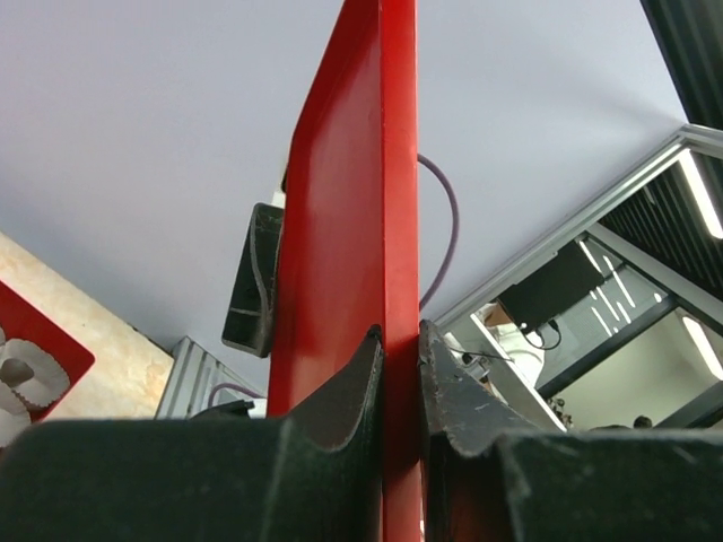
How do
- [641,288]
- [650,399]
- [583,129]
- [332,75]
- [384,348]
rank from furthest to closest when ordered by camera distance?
1. [641,288]
2. [650,399]
3. [583,129]
4. [332,75]
5. [384,348]

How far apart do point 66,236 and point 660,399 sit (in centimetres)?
401.4

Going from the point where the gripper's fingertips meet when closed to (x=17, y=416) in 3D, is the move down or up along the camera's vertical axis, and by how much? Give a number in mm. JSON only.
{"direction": "down", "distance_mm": 134}

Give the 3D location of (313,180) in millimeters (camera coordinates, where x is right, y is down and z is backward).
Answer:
(-24, -48, -259)

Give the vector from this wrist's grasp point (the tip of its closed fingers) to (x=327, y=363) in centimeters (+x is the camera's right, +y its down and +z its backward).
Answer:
(-2.6, 1.5, -3.6)

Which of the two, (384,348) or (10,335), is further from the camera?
(10,335)

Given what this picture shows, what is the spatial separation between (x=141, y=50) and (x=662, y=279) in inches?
167.25

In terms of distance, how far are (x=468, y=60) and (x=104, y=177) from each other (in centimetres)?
57.2

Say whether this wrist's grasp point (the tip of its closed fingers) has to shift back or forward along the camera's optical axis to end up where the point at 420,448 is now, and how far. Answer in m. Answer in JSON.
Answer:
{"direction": "back", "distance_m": 0.031}

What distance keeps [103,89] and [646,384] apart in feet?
13.296

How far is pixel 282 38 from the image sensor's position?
2.292 ft

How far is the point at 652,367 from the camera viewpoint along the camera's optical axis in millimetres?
3656

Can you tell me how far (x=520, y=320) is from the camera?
1040 millimetres

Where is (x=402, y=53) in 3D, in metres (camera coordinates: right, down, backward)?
(0.012, -0.061, -0.135)

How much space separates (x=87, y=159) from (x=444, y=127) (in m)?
0.534

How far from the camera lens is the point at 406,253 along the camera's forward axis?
12.8cm

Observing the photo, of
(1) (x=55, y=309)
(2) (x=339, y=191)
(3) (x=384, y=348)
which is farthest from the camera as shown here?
(1) (x=55, y=309)

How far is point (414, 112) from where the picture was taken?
0.133 metres

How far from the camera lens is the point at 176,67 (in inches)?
27.44

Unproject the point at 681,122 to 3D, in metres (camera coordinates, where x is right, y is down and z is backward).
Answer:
(0.586, -0.272, -0.838)

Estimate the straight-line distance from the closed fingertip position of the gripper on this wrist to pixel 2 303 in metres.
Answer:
0.592

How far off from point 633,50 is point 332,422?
35.82 inches

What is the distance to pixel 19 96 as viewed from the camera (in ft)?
2.259

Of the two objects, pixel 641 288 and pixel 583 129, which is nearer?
pixel 583 129

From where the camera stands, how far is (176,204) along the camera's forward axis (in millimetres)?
783

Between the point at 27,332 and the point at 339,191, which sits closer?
the point at 339,191

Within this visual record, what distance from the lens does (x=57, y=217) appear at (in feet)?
2.506
